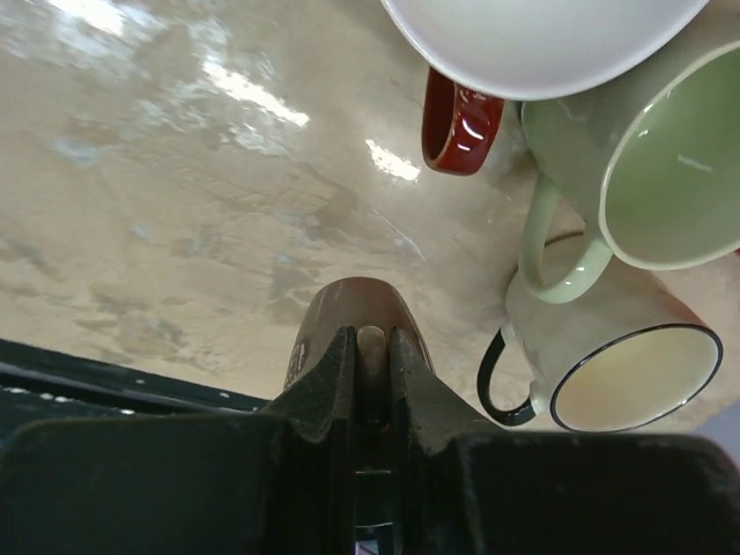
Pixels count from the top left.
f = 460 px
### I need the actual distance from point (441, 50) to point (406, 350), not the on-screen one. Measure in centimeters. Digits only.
8.5

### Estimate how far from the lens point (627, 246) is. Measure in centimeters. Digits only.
18.4

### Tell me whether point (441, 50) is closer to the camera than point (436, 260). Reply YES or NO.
YES

